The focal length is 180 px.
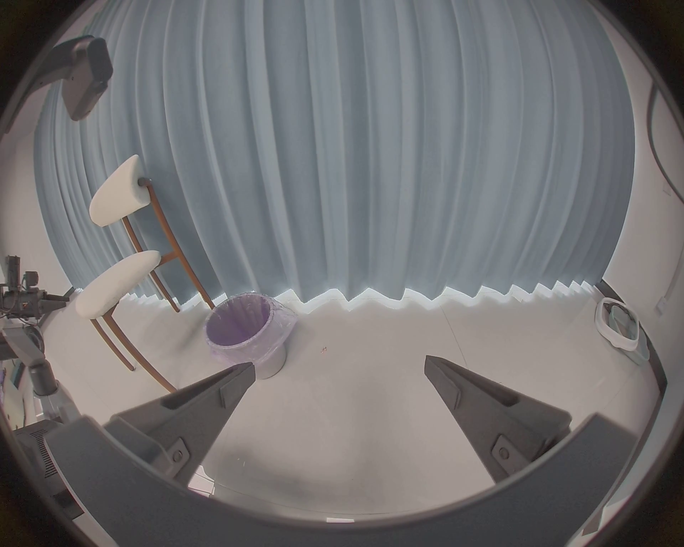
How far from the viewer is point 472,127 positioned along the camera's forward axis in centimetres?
42.9

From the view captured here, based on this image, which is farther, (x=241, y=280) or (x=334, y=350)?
(x=241, y=280)

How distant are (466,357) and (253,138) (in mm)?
1082

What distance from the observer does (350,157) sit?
20.55 inches

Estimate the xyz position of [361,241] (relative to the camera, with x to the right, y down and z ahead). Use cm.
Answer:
(8.2, -13.0, 73.0)

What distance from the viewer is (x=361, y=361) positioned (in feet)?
2.066

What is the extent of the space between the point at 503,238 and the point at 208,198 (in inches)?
49.66

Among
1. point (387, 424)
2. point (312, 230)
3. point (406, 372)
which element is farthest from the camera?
point (312, 230)

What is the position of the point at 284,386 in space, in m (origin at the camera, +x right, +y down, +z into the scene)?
(-0.198, 0.388, 0.565)

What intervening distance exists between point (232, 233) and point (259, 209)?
0.482 ft

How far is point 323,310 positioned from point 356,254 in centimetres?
31.2

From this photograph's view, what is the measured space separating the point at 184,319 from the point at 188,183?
732mm

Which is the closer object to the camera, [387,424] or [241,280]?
[387,424]

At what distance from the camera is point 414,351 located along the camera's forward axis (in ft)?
2.119

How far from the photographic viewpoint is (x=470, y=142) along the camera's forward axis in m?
0.462

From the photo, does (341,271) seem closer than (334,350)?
No

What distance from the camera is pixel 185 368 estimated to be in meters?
0.589

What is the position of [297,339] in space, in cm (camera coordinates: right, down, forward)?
(-18.0, 26.5, 72.3)

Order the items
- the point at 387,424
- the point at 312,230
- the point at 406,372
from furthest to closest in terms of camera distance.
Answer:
1. the point at 312,230
2. the point at 406,372
3. the point at 387,424

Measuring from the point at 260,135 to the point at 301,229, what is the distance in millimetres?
358

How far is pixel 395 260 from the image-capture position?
28.87 inches

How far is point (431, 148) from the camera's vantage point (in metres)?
0.496

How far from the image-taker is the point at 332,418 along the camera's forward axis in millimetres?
477
